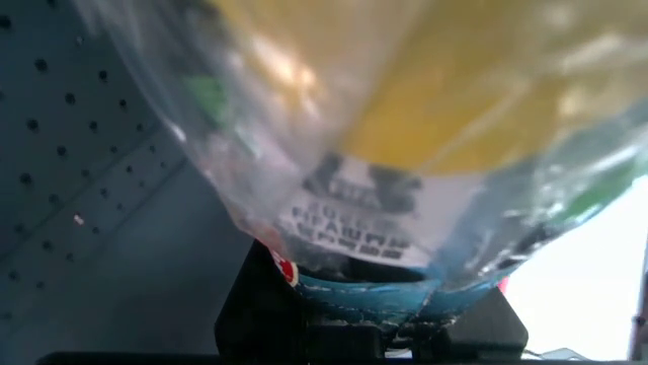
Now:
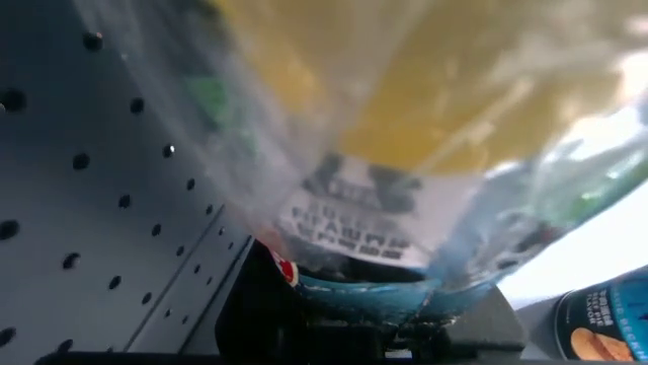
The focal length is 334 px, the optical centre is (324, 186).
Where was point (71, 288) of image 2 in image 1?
[102, 91]
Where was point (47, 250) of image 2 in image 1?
[95, 61]
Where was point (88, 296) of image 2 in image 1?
[109, 102]
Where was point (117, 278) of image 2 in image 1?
[125, 102]
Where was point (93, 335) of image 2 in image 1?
[108, 129]
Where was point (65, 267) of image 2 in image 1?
[101, 76]
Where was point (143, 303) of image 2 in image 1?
[137, 130]
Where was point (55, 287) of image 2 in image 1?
[95, 85]
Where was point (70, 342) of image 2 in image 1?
[97, 124]
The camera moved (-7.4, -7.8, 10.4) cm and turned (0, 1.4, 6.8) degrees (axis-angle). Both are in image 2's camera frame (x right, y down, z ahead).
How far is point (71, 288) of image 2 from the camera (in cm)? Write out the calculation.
Same point in image 1: (102, 91)
Lens distortion: small
Without the rotation = (102, 91) rotated by (0, -1.4, -6.8) degrees = (80, 117)
Disparity in y = 117 - 288 = -171 px
Pixels from centre = 117 - 186 = -69 px
Depth = (focal length · move down - pixels from centre · move ahead) / disparity = (334 · (-7.8) - (-69) · 10.4) / (-171) = (-2605.2 - (-717.6)) / (-171) = -1887.6 / (-171) = 11.0 cm
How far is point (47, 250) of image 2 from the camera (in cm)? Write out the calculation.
Same point in image 1: (95, 61)
Lens distortion: small
Without the rotation = (95, 61) rotated by (0, -1.4, -6.8) degrees = (69, 88)
Disparity in y = 88 - 250 = -162 px
Pixels from centre = 88 - 186 = -98 px
Depth = (focal length · move down - pixels from centre · move ahead) / disparity = (334 · (-7.8) - (-98) · 10.4) / (-162) = (-2605.2 - (-1019.2)) / (-162) = -1586 / (-162) = 9.8 cm
